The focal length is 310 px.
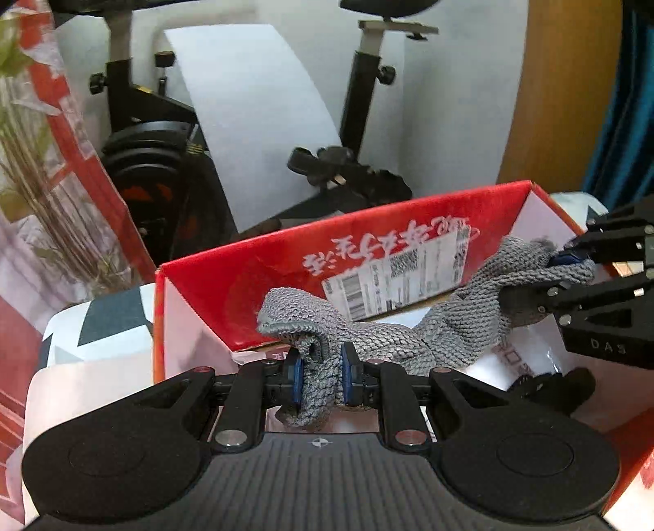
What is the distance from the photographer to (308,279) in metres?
0.217

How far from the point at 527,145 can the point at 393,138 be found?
67.0cm

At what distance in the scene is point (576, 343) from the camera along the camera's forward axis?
106 millimetres

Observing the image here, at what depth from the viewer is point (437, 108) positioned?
79.2cm

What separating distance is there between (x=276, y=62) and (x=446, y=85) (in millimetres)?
476

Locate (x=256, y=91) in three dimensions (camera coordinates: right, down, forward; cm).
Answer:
(-15.2, -42.8, 61.3)

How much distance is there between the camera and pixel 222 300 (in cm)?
20.7

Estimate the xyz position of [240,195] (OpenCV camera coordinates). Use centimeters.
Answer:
(-18.7, -18.3, 67.6)

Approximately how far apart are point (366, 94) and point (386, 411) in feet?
2.543

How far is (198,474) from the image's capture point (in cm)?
4.6

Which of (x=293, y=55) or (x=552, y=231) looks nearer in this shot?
(x=552, y=231)

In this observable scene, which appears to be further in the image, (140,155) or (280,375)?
(140,155)

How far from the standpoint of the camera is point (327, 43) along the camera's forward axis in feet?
2.489

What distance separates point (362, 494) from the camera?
44 mm

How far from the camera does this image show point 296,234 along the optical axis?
189 mm

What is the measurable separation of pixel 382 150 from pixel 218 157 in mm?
737

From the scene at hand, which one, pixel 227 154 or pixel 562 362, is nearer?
pixel 562 362

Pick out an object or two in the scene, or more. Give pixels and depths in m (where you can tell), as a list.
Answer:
- shipping label (401, 282): 0.252 m
- open red box (245, 286): 0.205 m
- grey knitted cloth (433, 331): 0.189 m
- exercise bike (352, 163)
